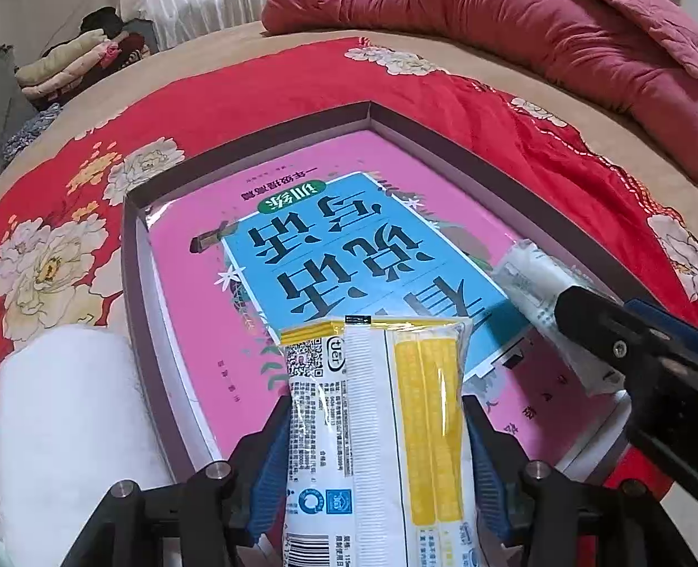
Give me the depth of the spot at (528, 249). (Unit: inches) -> approx. 5.4 inches
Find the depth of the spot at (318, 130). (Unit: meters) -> approx. 0.280 meters
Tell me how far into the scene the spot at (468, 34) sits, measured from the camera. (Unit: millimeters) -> approx. 586 millimeters
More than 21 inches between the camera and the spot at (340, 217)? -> nope
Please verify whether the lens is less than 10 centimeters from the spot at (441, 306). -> nope
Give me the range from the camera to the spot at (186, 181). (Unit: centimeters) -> approx. 24.4 centimeters
